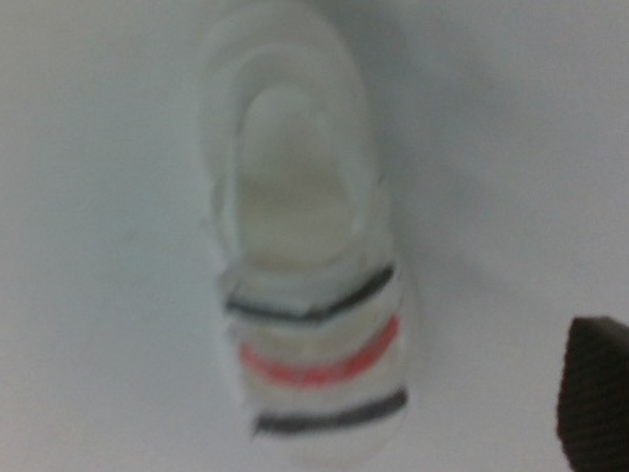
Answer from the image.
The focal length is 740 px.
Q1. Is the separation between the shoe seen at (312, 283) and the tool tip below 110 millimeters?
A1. yep

